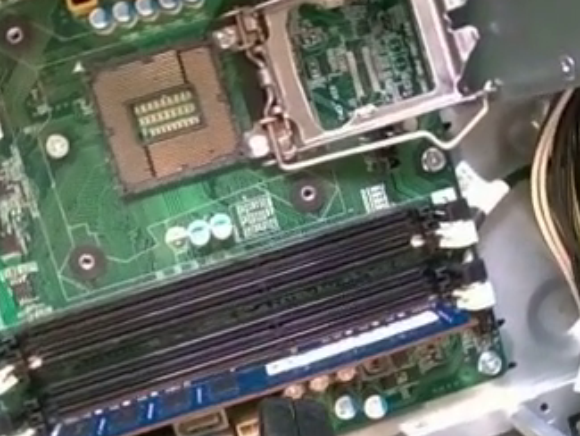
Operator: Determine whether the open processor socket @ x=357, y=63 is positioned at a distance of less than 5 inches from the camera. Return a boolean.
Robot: false
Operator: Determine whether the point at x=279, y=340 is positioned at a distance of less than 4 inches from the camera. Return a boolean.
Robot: false
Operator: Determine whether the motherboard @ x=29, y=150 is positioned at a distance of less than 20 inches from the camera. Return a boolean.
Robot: true
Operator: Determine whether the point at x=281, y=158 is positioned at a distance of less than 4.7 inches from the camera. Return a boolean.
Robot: false
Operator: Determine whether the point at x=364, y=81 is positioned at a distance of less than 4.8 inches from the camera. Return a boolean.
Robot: false
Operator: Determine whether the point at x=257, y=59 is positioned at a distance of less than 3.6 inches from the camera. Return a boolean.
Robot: false
